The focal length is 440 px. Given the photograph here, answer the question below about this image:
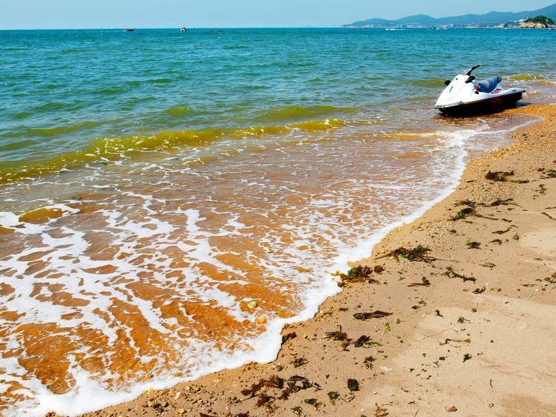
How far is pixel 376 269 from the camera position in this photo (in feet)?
17.7

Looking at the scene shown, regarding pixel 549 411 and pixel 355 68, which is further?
pixel 355 68

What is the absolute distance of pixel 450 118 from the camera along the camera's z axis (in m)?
15.4

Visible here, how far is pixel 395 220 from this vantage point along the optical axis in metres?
6.96

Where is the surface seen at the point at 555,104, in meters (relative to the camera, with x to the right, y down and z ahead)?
(11.05, -4.12, 16.53)

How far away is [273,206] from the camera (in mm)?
7906

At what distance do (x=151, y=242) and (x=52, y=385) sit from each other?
2.92 metres

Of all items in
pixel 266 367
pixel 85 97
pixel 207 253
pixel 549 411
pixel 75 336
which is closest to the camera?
pixel 549 411

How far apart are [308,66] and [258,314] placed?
3058 cm

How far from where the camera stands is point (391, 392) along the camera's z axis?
3476mm

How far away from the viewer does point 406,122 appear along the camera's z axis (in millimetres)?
15107

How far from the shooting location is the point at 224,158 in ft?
37.8

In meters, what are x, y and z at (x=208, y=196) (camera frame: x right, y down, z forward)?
(-1.34, -0.23, 8.66)

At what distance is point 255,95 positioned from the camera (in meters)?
20.5

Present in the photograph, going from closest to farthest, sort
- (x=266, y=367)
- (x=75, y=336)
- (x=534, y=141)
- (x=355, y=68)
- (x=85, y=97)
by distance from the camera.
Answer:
(x=266, y=367)
(x=75, y=336)
(x=534, y=141)
(x=85, y=97)
(x=355, y=68)

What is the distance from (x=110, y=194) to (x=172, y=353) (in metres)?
5.63

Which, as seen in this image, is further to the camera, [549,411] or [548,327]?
[548,327]

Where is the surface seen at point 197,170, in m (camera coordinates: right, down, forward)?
(-1.90, -0.93, 10.59)

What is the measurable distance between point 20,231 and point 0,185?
3.13 metres

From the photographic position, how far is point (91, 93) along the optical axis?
829 inches

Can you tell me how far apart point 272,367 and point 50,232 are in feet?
16.7

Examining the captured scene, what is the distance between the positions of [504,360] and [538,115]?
14427mm

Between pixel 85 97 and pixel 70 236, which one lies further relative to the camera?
pixel 85 97
